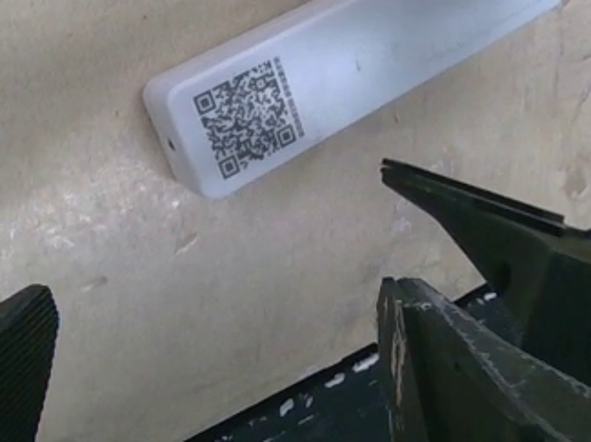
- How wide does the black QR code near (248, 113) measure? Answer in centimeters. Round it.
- 3 centimeters
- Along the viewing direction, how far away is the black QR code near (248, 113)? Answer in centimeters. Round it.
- 22 centimeters
